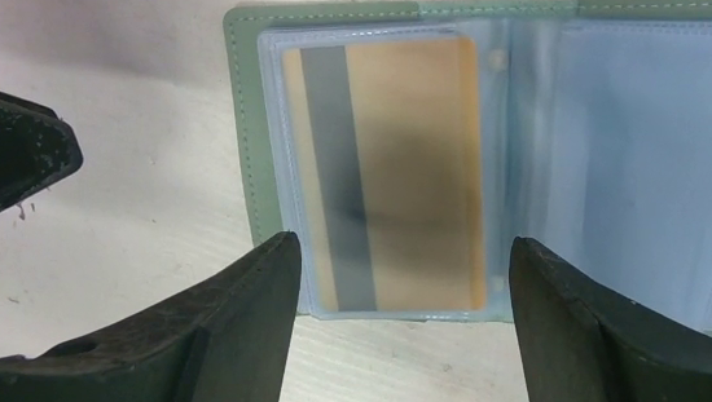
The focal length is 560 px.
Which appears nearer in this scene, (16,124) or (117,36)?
(16,124)

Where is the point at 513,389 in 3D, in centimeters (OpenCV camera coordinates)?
(5.7, 6.8, 20.0)

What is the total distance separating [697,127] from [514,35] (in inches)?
2.22

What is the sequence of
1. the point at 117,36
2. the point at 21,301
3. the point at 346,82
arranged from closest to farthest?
the point at 346,82 → the point at 117,36 → the point at 21,301

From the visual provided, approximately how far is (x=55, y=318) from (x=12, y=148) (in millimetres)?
135

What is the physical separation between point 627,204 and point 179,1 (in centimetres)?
14.8

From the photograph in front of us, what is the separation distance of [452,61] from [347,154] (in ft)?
0.14

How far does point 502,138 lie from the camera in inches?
6.30

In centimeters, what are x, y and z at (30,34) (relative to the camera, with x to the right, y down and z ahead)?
(-10.6, -5.5, 19.2)

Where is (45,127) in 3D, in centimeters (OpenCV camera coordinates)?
(-7.1, -1.7, 13.6)

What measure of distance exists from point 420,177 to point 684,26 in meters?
0.08

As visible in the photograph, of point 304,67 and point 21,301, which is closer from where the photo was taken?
point 304,67

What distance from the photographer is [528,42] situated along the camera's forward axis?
0.15m

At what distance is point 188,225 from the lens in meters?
0.21

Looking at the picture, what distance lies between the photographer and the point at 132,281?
0.733 ft

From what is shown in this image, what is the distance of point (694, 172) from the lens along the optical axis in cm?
15.0

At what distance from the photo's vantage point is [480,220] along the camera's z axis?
0.557 feet

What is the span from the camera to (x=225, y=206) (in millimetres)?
199

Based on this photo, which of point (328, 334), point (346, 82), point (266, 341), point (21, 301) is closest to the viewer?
point (266, 341)

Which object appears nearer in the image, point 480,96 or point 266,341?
point 266,341

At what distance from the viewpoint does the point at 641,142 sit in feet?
0.49

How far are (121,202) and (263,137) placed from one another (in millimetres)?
63

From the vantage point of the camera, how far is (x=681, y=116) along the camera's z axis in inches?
5.69
